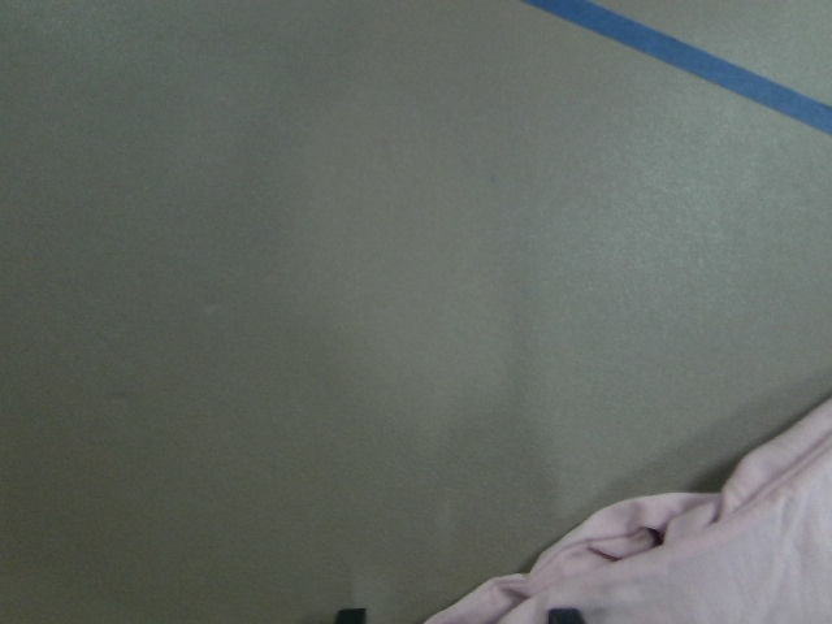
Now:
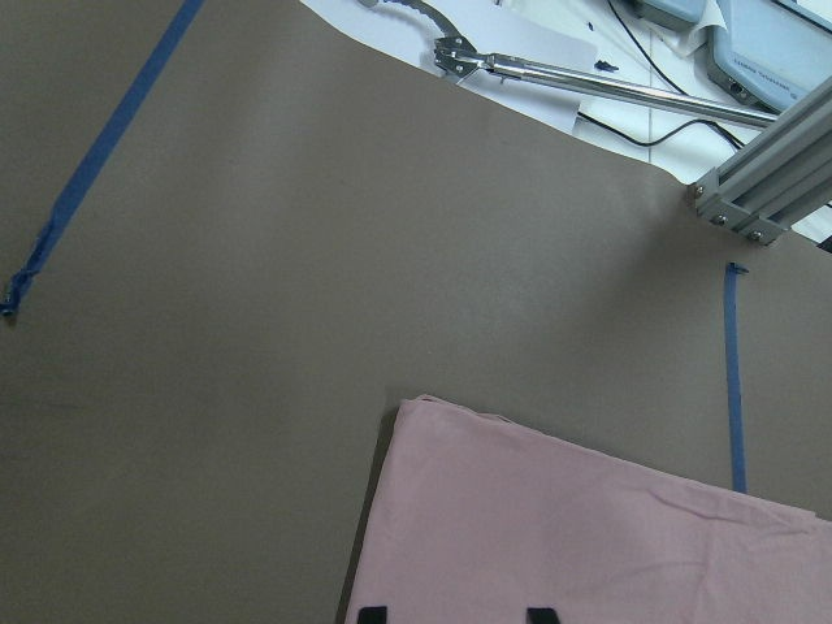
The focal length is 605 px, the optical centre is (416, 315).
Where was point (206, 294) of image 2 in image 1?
out of view
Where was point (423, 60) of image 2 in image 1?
out of view
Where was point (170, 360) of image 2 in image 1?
out of view
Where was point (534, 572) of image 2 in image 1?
out of view
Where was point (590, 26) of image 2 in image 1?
out of view
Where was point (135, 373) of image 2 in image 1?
out of view
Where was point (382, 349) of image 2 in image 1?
out of view
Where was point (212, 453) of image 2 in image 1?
out of view
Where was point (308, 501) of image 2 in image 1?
out of view
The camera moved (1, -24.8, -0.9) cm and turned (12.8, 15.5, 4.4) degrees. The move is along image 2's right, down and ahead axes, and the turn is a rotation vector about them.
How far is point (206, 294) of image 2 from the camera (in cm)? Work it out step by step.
Same point in image 1: out of view, so can't triangulate
Depth by eye: about 30.1 cm
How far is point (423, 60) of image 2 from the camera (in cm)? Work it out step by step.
Same point in image 1: out of view, so can't triangulate
Depth by eye: about 57.2 cm
